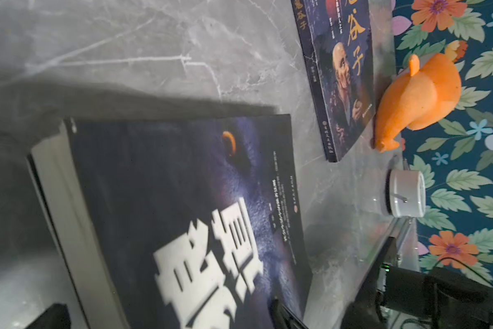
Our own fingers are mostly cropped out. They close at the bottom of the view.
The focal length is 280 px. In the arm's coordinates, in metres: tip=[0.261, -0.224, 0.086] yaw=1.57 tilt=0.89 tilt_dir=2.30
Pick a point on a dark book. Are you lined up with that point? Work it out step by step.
Dark book: at (191, 232)
Where the gripper would land if lowered straight down: (170, 304)
Error right in the picture ≈ 0.018 m
Error up in the picture ≈ 0.023 m
Picture right, in the arm's axes = (cos(yaw), sin(yaw)) = (cos(1.57), sin(1.57)) = (0.001, 1.000)
Picture up, in the arm's axes = (-sin(yaw), cos(yaw)) = (-1.000, 0.001)
Move = error right · picture right + error up · picture up = 0.018 · (0.001, 1.000) + 0.023 · (-1.000, 0.001) = (-0.023, 0.018) m
Target = tip + move = (0.261, -0.224) + (-0.023, 0.018) = (0.238, -0.206) m
Distance to move = √((-0.023)² + 0.018²) = 0.029 m
Lined up (within 0.02 m)? 0.029 ≥ 0.02, so no
